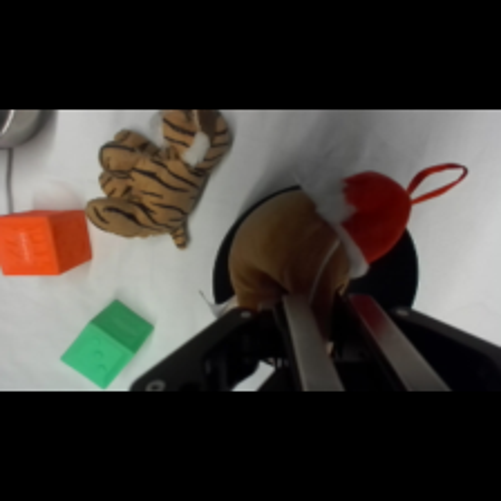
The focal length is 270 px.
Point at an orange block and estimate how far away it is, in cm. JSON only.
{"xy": [45, 240], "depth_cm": 24.1}
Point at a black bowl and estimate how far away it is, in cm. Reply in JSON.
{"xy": [405, 280], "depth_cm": 24.0}
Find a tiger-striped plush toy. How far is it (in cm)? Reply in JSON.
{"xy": [157, 180], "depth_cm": 21.6}
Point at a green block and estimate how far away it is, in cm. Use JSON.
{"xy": [106, 341], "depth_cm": 26.4}
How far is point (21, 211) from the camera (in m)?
0.286
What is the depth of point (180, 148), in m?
0.219
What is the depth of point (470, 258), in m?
0.286
